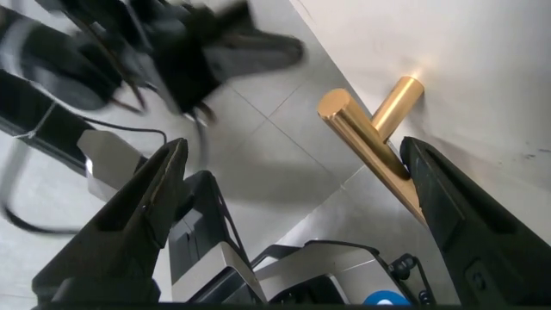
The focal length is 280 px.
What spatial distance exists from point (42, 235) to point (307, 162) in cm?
67.4

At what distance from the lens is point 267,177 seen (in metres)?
0.78

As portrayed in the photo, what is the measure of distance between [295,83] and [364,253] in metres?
0.38

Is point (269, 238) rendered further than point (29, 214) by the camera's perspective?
Yes

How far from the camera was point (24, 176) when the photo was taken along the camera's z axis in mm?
564

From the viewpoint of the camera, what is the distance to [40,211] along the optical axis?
615mm

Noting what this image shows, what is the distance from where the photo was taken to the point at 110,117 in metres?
0.57

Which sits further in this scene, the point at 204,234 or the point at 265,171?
the point at 265,171

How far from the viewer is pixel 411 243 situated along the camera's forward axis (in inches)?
27.31

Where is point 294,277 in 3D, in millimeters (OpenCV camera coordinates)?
(46, 271, 615)

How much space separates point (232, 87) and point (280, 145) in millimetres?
205

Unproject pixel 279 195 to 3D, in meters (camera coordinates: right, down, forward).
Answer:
(0.016, 0.121, 0.840)

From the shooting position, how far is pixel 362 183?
0.86 m

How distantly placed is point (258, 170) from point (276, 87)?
9.51 inches

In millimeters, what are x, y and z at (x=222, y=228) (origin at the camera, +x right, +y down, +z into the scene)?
(-91, 131, 495)

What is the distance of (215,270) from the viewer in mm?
435

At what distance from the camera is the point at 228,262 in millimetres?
433

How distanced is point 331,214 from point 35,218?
2.491 feet

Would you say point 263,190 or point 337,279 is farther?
point 263,190

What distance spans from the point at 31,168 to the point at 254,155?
0.47m

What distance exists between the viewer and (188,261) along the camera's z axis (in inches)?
19.33
